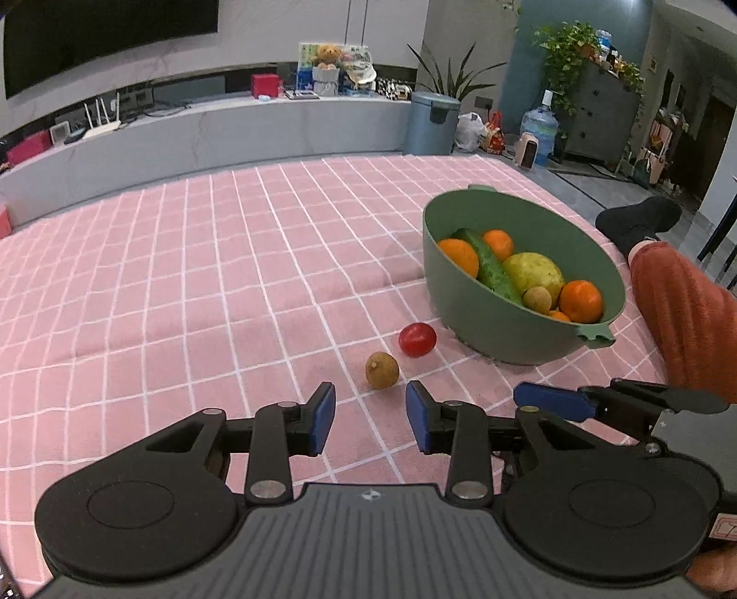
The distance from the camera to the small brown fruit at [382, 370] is 23.1 cm.
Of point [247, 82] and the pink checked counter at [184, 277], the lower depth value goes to the pink checked counter at [184, 277].
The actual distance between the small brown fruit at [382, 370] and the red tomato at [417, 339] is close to 4.2 cm.
